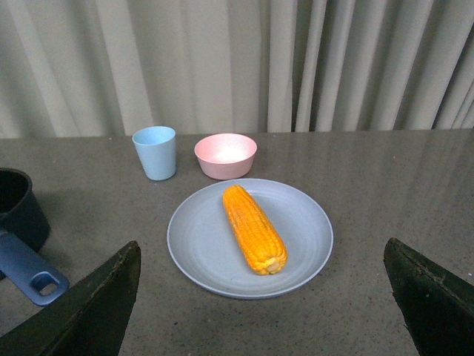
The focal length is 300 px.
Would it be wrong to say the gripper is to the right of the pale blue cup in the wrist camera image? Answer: No
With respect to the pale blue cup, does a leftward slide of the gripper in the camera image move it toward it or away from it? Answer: Toward it
